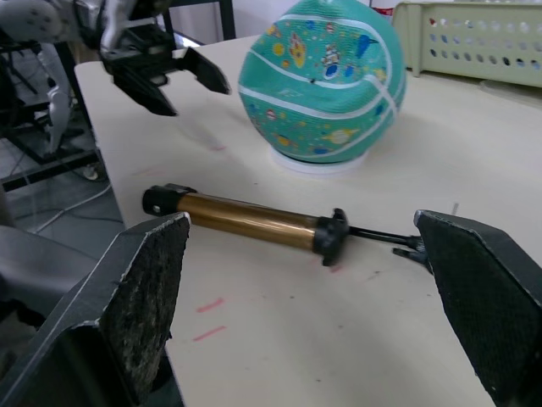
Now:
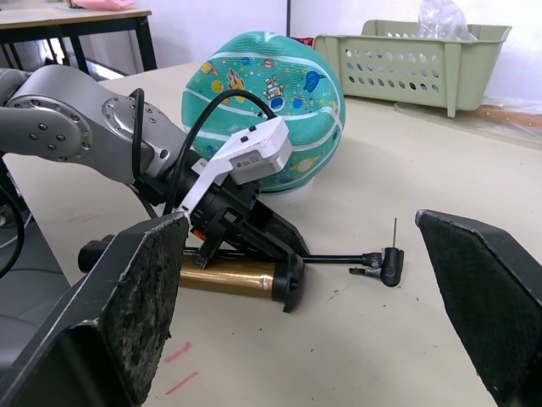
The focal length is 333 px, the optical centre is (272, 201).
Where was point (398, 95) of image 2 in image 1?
[487, 72]
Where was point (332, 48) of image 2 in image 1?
[414, 17]
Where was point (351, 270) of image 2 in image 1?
[394, 250]
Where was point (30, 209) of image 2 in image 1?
[105, 160]
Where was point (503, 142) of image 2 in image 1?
out of view
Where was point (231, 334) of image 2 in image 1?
[260, 294]
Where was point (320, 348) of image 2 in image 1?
[346, 323]
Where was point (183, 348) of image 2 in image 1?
[215, 303]
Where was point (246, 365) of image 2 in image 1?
[269, 326]
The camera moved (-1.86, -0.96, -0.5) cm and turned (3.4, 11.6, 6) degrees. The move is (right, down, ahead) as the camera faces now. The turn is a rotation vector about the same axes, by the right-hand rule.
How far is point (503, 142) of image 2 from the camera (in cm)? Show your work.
In image 1: out of view, so can't triangulate
Depth ≈ 46.0 cm
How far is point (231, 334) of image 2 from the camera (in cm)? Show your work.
In image 1: (260, 294)
Lens distortion: small
Without the rotation = (260, 294) rotated by (-3.4, -11.6, -6) degrees = (202, 323)
Disparity in x = 202 - 231 = -29 px
Pixels from centre = 202 - 272 = -70 px
Depth = (focal length · move right - pixels from centre · move ahead) / disparity = (333 · (-1.86) - (-70) · (-0.5)) / (-29) = (-619.38 - 35) / (-29) = -654.38 / (-29) = 22.6 cm
